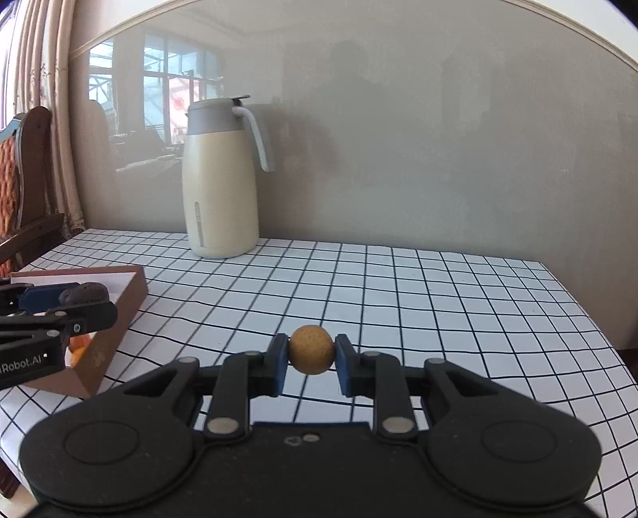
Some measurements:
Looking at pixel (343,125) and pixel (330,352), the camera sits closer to pixel (330,352).
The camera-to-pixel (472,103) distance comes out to 41.9 cm.
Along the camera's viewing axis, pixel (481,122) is 42.9 cm out.
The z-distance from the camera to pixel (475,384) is 7.2 cm.
